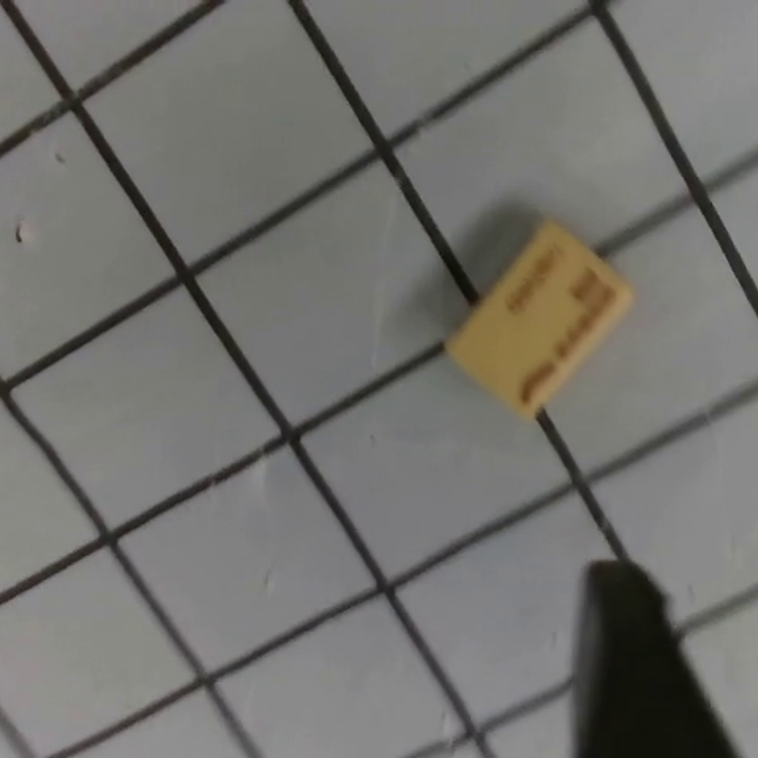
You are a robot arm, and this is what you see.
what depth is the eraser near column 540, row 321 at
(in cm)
Roughly 20.4 cm.

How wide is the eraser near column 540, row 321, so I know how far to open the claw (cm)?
About 2.6 cm across.

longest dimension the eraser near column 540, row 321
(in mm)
It measures roughly 36 mm.

